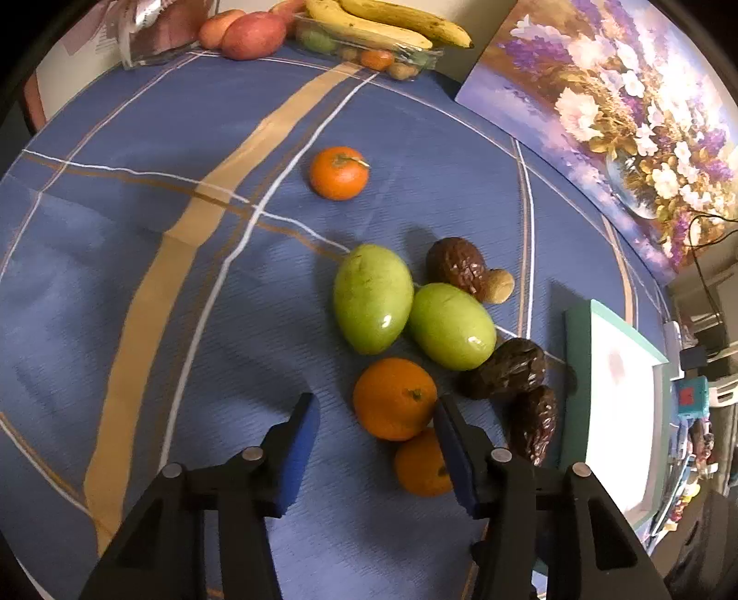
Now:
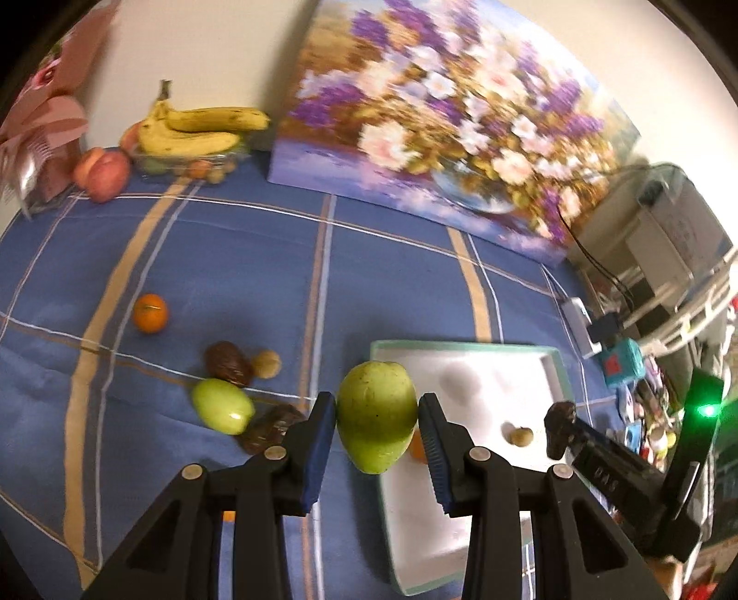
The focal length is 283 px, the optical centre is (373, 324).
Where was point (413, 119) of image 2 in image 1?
[606, 102]
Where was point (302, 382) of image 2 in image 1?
[520, 321]
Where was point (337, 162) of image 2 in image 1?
[531, 110]
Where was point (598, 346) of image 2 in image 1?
[682, 373]
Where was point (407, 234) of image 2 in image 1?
[579, 205]
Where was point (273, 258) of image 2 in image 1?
[482, 174]
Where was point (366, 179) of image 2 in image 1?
[552, 138]
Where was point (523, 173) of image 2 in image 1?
[671, 191]
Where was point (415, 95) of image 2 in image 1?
[613, 83]
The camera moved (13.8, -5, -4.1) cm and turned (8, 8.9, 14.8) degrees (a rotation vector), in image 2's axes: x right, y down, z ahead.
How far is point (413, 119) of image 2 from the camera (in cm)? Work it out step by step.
Match in image 1: (606, 102)
Lens distortion: too large to triangulate
Depth by eye ≈ 30.4 cm
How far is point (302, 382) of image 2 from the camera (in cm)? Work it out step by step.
Match in image 1: (520, 321)
Lens distortion: too large to triangulate
Depth by eye ≈ 24.1 cm
